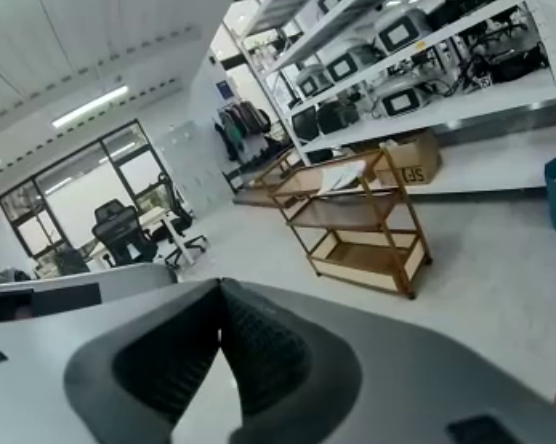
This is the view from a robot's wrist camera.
Question: Say how much deeper the point at (x=42, y=209) sits than the point at (x=237, y=244).
Answer: 0.62 m.

Question: I'd like the distance from the camera to the point at (x=223, y=92).
Answer: 4.84 m.

Question: In three-dimensional space, how far apart are the point at (x=10, y=191) and the point at (x=438, y=183)?
Answer: 6.38 m.

Question: What's the depth of the point at (x=438, y=183) in this frame?
Answer: 1.51 m.

Question: Estimate depth: the point at (x=269, y=2).
Answer: 1.32 m.

Question: The point at (x=10, y=191) is how far from the camera?
Answer: 2.99 m.

Question: Report the depth value at the point at (x=193, y=103).
Answer: 4.51 m.

